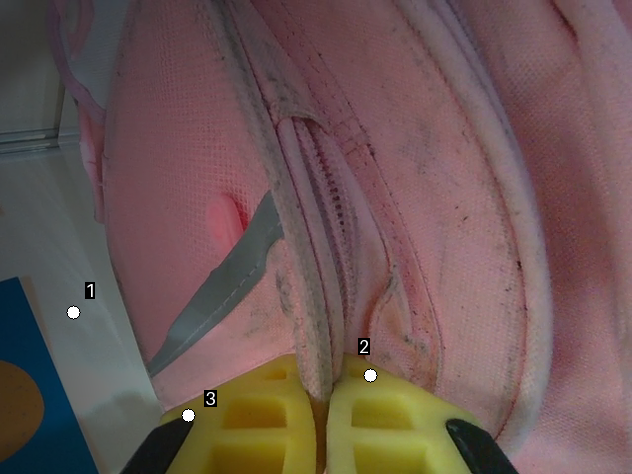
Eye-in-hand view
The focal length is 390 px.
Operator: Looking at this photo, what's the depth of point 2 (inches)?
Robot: approximately 3.1 inches
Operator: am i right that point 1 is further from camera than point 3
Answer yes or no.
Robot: yes
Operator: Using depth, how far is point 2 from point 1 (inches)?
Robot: approximately 30.4 inches
